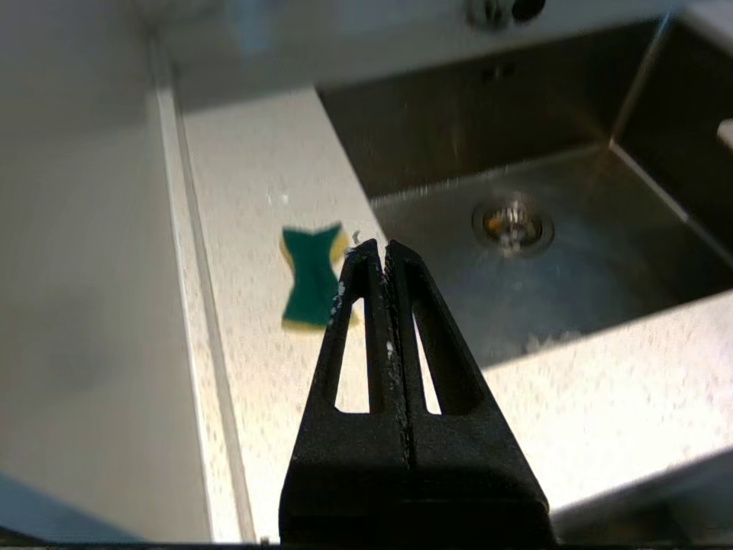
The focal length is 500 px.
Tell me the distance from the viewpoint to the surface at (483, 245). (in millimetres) Depth: 709 mm.
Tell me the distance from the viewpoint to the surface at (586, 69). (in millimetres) Depth: 691 mm.
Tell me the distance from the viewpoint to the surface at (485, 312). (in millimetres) Depth: 641 mm.
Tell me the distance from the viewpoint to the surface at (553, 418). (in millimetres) Depth: 323 mm.
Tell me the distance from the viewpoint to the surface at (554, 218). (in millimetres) Depth: 734 mm.
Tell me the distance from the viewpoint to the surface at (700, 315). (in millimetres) Depth: 377 mm.
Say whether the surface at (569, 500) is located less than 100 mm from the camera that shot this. no
